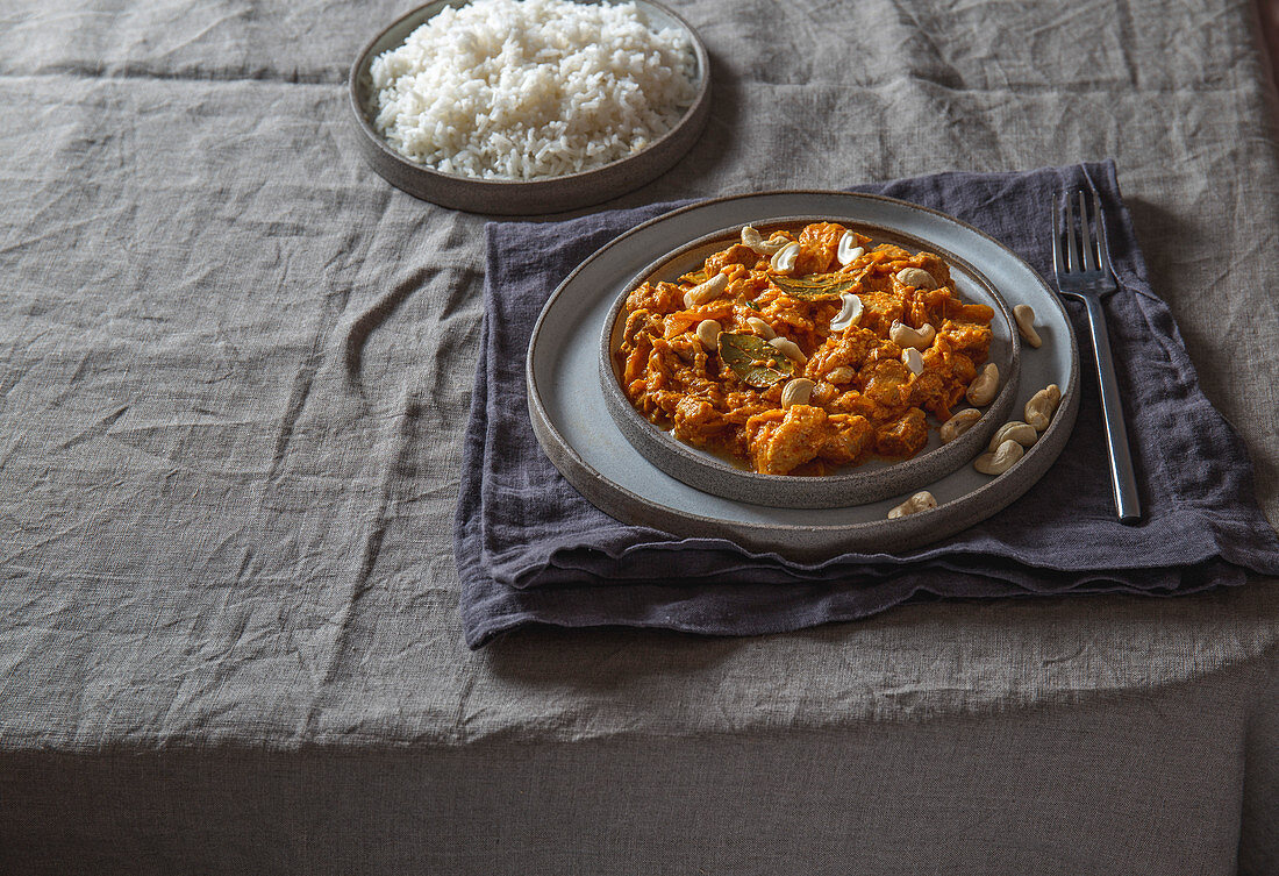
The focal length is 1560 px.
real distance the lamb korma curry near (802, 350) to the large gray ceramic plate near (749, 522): 3.6 in
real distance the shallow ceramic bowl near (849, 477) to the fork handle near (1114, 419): 5.2 in
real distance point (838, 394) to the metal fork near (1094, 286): 6.5 in
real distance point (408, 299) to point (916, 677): 13.0 in
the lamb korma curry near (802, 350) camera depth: 27.2 in
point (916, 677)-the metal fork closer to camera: Point (916, 677)
